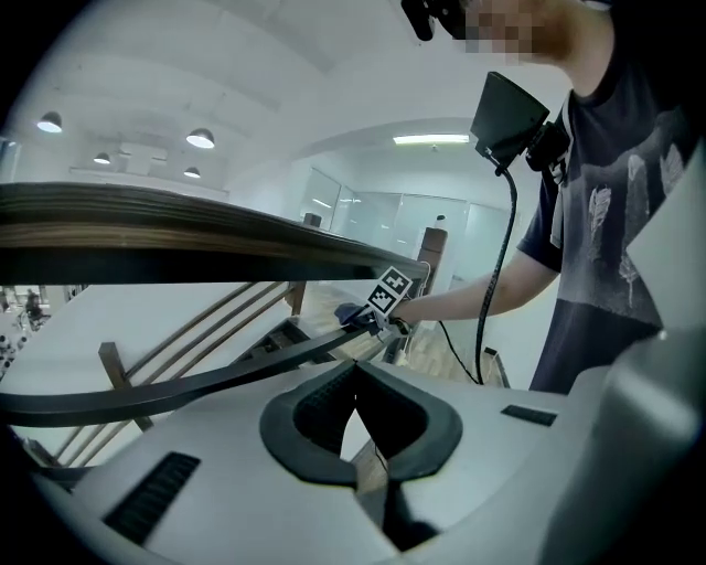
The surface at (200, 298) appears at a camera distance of 1.2 m.
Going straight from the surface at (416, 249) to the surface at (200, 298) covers 3.1 m.
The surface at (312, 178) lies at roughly 2.8 m from the camera.
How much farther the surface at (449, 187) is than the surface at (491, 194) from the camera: 0.4 m.
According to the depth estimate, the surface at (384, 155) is 3.1 m from the camera.
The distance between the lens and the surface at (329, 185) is 3.2 m.
